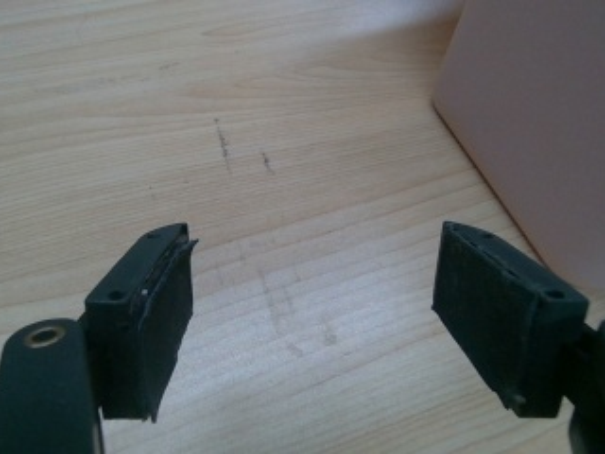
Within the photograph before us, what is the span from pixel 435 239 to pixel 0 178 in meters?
0.228

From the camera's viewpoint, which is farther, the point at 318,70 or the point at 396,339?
the point at 318,70

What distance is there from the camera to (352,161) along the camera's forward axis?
0.752 feet

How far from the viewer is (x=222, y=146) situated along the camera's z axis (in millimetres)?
227

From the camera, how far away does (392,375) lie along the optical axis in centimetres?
17.5

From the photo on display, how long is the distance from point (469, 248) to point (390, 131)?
164mm

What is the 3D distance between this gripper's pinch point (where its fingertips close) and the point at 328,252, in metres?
0.088

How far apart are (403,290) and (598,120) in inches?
3.97

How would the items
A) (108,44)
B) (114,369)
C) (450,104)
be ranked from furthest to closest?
(108,44), (450,104), (114,369)

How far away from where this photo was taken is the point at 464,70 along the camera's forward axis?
0.221 m

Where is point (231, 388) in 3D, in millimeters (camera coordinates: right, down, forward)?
(-29, 66, 166)

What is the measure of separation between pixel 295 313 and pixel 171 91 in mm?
156

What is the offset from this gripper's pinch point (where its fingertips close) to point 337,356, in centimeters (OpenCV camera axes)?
(1.3, 4.9, 6.3)

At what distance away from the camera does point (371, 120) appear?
0.806 ft

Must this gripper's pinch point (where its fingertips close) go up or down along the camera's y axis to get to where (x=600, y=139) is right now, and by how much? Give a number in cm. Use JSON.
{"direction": "up", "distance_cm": 4.0}

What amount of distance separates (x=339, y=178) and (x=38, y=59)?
0.207 meters

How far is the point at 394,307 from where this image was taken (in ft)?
0.623

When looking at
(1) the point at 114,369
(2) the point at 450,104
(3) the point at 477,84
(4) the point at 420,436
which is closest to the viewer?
(1) the point at 114,369

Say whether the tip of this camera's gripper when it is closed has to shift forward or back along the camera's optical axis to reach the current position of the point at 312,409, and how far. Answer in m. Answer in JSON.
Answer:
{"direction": "forward", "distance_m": 0.052}

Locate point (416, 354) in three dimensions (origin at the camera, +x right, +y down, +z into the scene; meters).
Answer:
(0.049, 0.055, 0.180)

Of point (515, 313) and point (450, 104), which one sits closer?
point (515, 313)

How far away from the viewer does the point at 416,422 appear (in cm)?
16.7

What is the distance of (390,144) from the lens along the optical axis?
0.780 ft

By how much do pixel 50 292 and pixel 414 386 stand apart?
16.5 centimetres

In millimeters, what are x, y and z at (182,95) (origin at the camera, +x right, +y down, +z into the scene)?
(-73, -80, 243)

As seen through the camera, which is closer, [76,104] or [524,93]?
[524,93]

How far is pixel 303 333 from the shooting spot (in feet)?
0.590
